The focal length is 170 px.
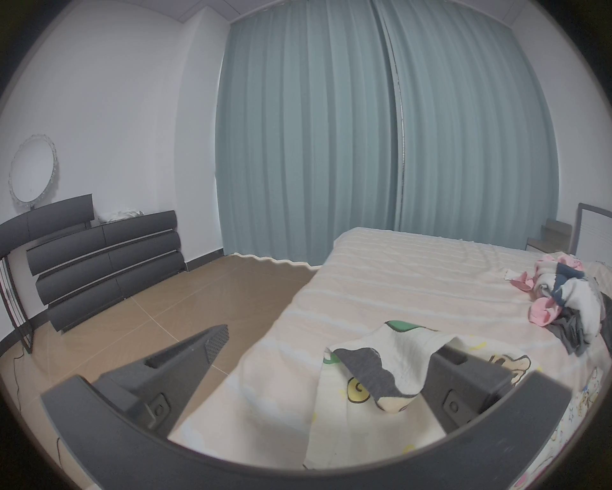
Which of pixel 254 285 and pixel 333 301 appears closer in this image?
pixel 333 301

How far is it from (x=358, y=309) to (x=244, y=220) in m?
1.478

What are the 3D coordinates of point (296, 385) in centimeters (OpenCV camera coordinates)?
(-0.9, 15.3, 14.6)

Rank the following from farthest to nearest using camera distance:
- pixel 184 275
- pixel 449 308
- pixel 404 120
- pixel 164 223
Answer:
pixel 184 275, pixel 164 223, pixel 404 120, pixel 449 308

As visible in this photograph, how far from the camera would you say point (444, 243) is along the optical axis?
0.635 meters

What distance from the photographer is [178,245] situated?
47.56 inches

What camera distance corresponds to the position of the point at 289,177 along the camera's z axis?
1.267m

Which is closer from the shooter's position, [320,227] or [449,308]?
[449,308]

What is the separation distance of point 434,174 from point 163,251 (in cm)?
210.5

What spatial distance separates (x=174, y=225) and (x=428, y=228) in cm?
197.8

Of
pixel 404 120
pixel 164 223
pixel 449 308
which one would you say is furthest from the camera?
pixel 164 223

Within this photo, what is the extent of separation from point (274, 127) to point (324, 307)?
143.3 cm

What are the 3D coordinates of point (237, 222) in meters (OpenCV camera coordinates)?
(-0.675, -0.223, 1.558)

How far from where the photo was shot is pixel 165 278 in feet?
3.630

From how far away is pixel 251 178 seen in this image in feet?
4.509

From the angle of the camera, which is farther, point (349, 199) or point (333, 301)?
point (349, 199)

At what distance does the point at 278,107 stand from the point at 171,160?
38.55 inches

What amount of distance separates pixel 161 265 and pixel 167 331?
678 mm

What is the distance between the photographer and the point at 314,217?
51.14 inches

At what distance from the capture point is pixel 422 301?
27.2 cm

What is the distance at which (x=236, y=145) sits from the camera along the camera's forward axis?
4.299 feet

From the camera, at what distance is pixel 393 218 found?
3.478 ft

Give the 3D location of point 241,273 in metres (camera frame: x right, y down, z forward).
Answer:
(-0.538, 0.243, 1.318)
